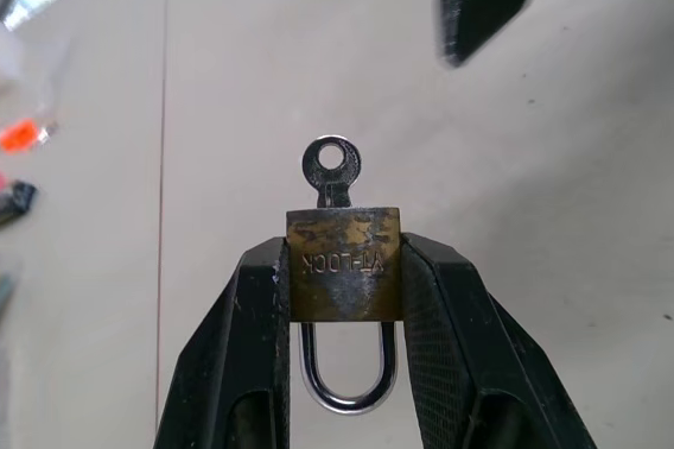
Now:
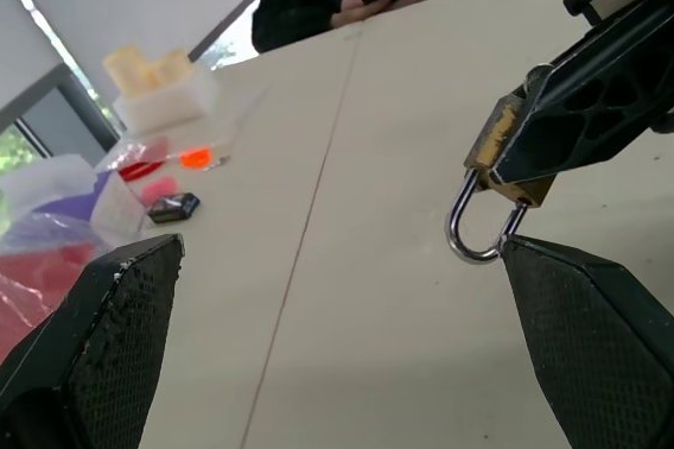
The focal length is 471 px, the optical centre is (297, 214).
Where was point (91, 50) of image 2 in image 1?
out of view
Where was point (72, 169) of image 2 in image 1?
out of view
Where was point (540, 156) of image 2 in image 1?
moved
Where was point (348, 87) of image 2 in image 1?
[167, 0]
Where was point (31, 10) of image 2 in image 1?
out of view
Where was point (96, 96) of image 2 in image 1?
out of view
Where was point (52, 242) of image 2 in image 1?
out of view
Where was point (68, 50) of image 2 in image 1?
out of view
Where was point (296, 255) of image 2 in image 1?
[158, 217]
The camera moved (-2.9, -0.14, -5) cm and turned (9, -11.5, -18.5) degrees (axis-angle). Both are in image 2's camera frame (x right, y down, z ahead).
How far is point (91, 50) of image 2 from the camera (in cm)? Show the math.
Match in image 1: out of view, so can't triangulate
Estimated depth ≈ 92.0 cm
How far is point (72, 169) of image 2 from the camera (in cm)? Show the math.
Match in image 1: out of view, so can't triangulate
Estimated depth ≈ 40.8 cm
